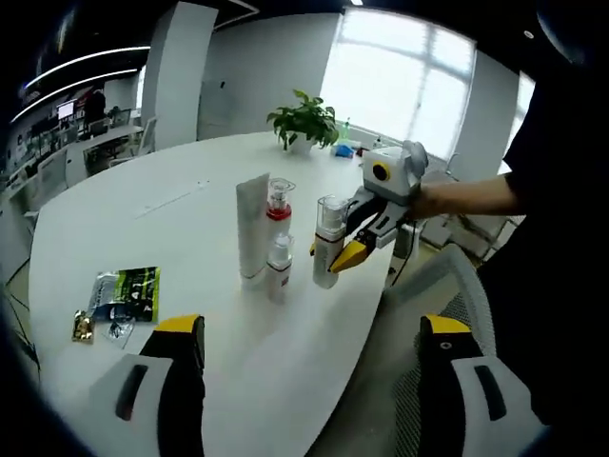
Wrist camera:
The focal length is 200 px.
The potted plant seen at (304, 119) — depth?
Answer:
0.910 m
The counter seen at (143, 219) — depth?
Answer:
0.384 m
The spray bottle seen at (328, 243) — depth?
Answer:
0.224 m
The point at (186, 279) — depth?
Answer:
0.298 m
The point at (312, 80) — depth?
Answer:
2.097 m
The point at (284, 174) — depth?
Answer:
0.778 m
